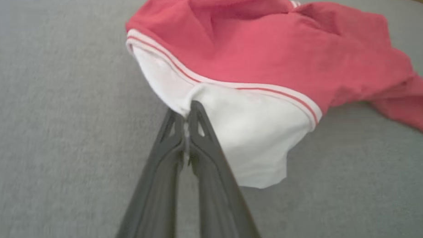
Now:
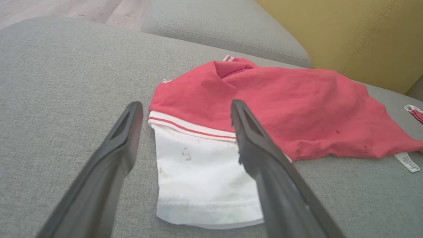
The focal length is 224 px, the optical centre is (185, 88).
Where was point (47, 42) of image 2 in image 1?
out of view
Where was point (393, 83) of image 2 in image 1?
out of view
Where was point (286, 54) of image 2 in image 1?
out of view
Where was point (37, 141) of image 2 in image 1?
[32, 134]
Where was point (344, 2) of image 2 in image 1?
out of view
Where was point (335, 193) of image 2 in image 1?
[366, 143]
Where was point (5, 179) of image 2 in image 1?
[8, 186]
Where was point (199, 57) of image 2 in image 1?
out of view
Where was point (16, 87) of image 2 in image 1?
out of view
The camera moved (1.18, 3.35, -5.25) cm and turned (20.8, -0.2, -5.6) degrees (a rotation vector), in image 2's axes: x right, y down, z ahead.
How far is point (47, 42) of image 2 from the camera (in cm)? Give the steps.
In image 1: out of view, so can't triangulate
Depth by eye ≈ 34.2 cm
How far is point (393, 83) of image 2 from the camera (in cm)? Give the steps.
In image 1: out of view, so can't triangulate
Depth by eye ≈ 69.4 cm
